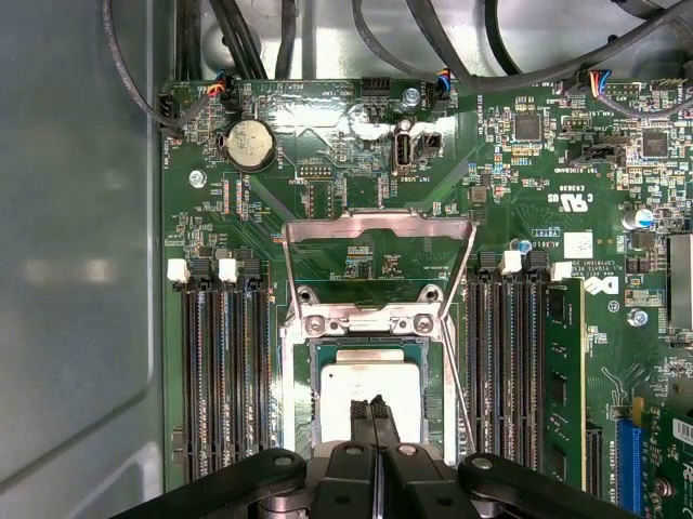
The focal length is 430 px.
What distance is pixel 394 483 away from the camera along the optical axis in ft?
0.330

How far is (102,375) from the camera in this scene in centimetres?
14.4

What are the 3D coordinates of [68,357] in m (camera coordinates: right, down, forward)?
(-0.082, 0.027, 0.126)

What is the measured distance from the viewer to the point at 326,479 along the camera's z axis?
3.71 inches

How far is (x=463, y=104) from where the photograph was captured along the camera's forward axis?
19.0cm

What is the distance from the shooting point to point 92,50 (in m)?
0.139

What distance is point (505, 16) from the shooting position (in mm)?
203

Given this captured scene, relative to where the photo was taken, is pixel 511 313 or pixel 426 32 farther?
pixel 511 313

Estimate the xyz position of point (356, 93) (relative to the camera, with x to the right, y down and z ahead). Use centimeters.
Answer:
(0.6, -7.7, 18.9)

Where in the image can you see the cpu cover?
[379,223]

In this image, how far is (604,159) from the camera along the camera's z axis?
0.187 meters

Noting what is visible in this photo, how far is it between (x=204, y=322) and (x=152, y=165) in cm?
7.0

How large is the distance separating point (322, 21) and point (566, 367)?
0.189m

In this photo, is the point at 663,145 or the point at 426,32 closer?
the point at 426,32

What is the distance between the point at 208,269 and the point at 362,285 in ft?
0.213

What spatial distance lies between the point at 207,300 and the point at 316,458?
0.095m

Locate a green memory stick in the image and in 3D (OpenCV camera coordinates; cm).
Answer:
[563, 378], at (8.7, 4.4, 16.9)

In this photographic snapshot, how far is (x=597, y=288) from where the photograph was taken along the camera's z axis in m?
0.190
